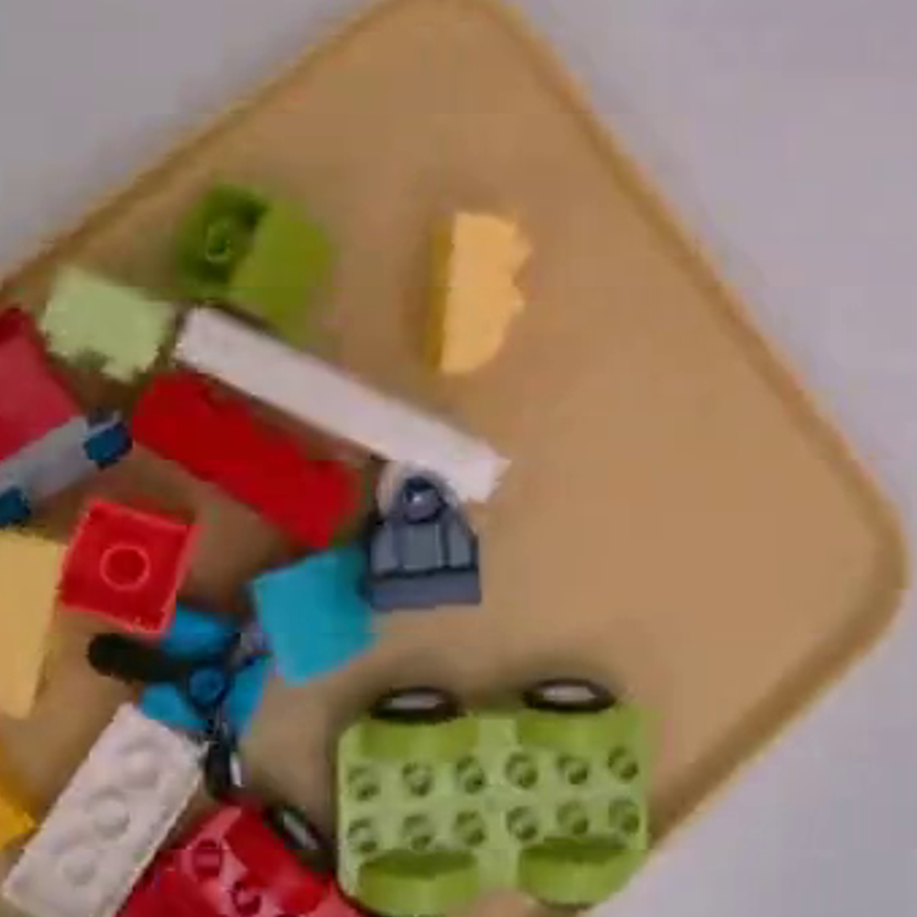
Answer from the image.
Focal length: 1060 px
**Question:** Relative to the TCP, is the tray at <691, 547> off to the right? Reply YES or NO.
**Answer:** YES

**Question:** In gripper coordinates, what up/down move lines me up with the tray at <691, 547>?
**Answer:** The gripper should go 132 mm down.

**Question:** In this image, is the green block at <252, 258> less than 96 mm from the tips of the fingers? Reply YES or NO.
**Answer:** NO

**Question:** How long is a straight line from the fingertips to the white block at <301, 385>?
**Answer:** 208 mm.

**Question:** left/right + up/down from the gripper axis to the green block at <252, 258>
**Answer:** It's 59 mm left and 28 mm down.

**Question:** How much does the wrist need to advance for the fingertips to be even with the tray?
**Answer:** Around 223 mm forward.

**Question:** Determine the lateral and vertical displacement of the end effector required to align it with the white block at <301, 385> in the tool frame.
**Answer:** It's 44 mm left and 58 mm down.

